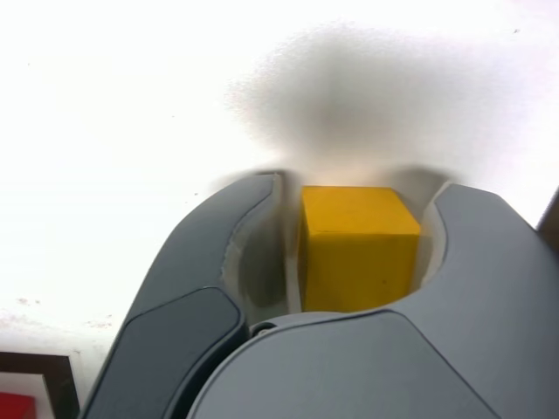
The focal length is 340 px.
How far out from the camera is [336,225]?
11.3 cm

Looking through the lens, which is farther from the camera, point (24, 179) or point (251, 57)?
point (24, 179)

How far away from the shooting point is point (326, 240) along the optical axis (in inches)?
4.29

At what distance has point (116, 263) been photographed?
16.4cm

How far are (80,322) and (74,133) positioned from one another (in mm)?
105

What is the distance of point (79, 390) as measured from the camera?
20.7 centimetres

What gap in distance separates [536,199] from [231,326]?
0.151 metres

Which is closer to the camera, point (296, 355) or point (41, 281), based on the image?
point (296, 355)

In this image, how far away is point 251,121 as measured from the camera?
13.4 centimetres

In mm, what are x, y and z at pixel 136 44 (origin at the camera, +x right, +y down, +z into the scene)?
(-50, -59, 121)

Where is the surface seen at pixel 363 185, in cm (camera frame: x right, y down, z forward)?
(3.7, -1.0, 14.6)

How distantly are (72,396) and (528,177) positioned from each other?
27.6 cm

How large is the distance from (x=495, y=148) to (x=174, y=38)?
0.133 m

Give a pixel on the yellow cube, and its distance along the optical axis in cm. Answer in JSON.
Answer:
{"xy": [359, 250], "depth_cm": 11.0}

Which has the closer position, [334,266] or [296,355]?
[296,355]

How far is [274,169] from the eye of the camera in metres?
0.143

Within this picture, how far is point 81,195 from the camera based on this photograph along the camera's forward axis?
14.8 cm

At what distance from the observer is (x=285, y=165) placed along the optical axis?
0.142m
